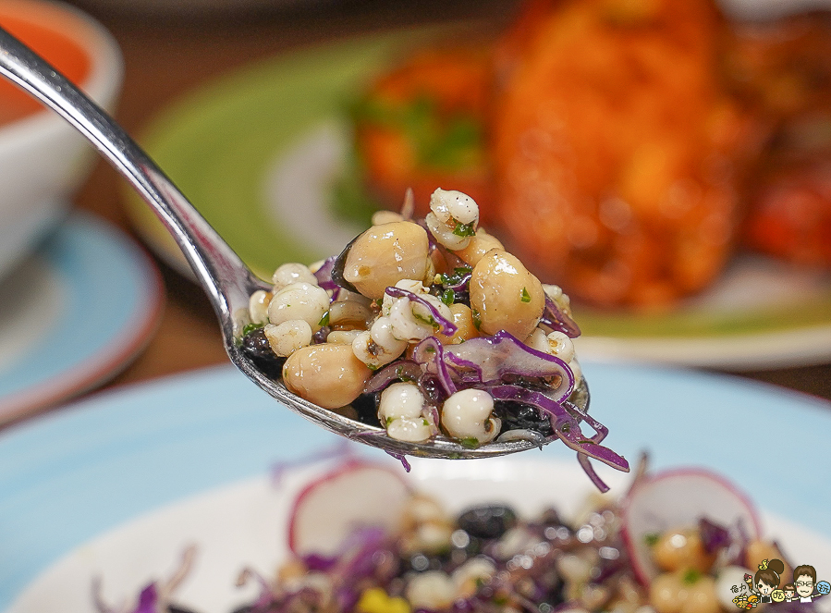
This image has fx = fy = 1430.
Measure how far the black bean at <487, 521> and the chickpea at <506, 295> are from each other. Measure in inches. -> Around 3.0 inches.
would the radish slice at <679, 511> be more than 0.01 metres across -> yes
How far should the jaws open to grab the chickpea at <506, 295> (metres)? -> Close to 0.011 metres.
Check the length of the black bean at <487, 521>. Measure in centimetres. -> It measures roughly 1.1 centimetres.
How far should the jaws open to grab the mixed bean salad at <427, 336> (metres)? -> Probably around 0.052 metres.
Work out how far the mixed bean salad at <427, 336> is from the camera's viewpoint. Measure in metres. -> Its depth is about 0.217 metres.
